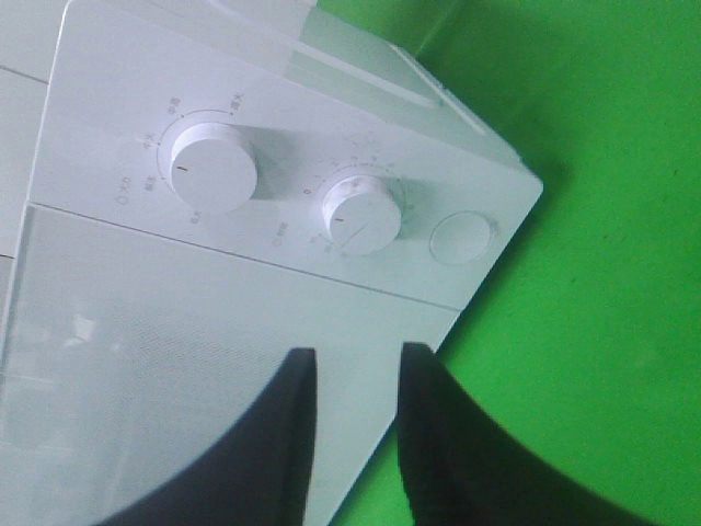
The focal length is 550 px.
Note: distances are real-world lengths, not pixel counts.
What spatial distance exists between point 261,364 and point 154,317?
0.223ft

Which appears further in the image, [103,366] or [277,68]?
[103,366]

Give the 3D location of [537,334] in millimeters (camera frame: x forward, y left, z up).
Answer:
(288, -98, -48)

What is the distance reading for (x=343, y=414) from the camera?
36.0 cm

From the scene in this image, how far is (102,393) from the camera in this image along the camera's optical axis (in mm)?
313

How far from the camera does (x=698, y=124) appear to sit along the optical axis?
0.780 ft

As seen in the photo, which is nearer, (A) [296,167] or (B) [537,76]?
(A) [296,167]

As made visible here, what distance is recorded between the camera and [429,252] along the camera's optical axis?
0.970ft

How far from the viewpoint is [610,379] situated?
24.0cm

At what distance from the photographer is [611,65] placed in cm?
29.8

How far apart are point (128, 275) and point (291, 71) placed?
0.129 meters

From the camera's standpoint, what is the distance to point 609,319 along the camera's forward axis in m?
0.250

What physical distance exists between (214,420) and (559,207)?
24.0 cm

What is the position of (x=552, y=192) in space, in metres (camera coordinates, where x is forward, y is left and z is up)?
(0.308, -0.113, 0.029)

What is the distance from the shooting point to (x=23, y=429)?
31.5 cm

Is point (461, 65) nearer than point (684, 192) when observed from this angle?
No

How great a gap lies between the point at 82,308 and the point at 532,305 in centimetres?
23.5
